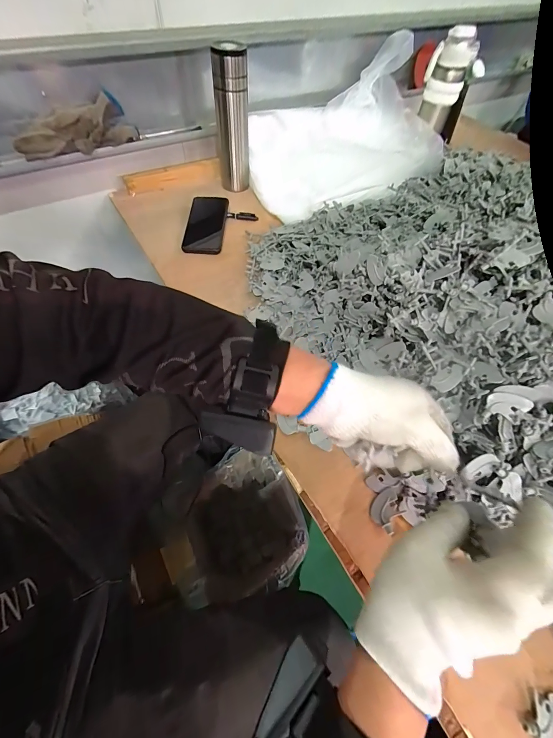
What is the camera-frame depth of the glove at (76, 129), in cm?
55.4
